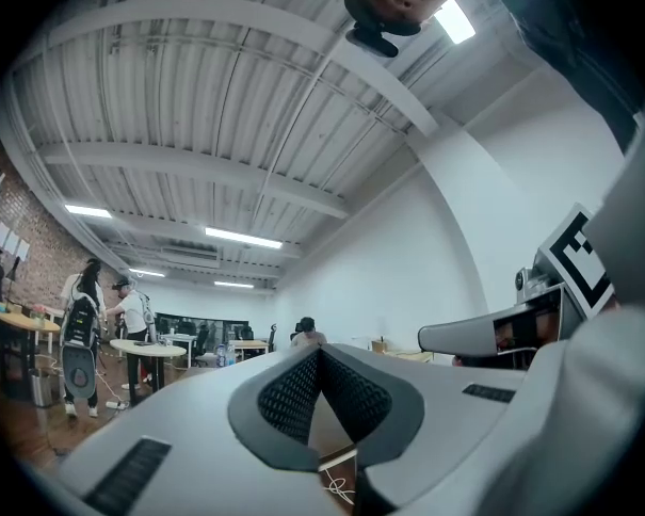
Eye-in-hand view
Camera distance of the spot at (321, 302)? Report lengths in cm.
306.8 centimeters.
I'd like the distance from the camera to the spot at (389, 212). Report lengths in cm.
202.1 centimeters.
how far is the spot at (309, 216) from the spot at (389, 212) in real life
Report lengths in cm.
157.5 centimeters.
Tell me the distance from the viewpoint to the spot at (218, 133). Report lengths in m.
1.386 meters.
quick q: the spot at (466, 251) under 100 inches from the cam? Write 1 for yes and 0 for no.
1
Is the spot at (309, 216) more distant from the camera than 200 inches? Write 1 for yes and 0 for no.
0
